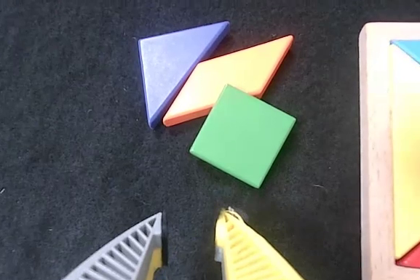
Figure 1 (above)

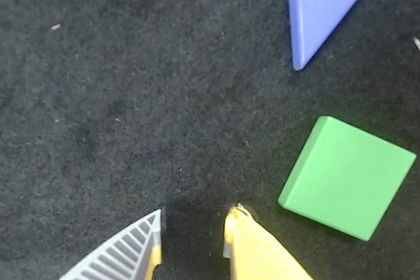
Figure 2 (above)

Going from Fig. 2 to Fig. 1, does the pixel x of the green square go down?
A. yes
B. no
A.
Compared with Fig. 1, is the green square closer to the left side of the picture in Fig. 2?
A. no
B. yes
A.
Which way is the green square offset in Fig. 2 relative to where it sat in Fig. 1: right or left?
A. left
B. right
B.
